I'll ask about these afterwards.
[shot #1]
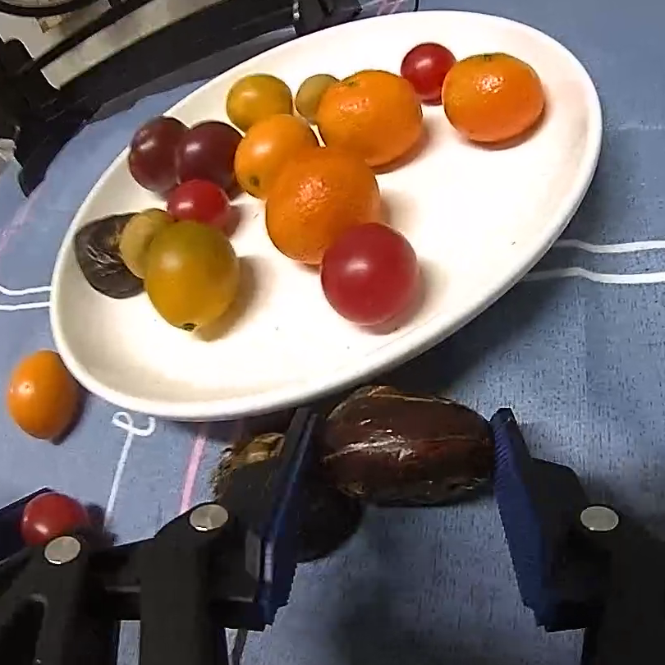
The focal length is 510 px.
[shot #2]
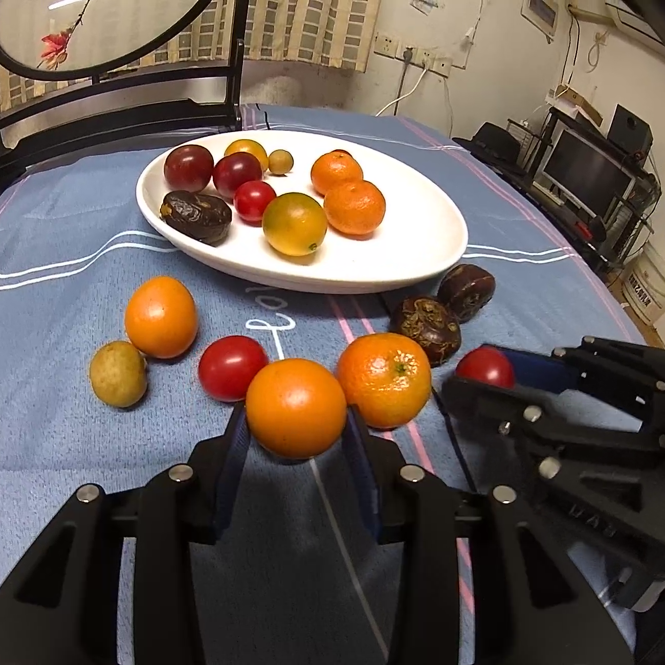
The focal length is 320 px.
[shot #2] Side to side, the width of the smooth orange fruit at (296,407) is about 3.6cm.
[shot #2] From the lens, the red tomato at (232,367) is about 12.0cm away.
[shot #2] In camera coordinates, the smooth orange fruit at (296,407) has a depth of 10.1cm.
